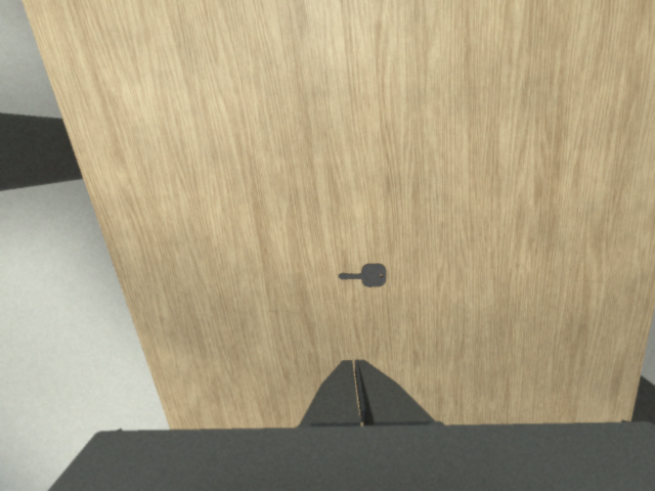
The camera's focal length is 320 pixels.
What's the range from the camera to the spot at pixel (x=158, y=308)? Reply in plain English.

As far as I can tell, the spot at pixel (x=158, y=308) is 34.1 centimetres from the camera.

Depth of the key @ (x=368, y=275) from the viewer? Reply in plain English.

The distance from the camera to the key @ (x=368, y=275) is 32.1 centimetres.

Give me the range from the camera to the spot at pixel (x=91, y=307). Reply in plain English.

The camera sees the spot at pixel (x=91, y=307) at a depth of 132.8 centimetres.

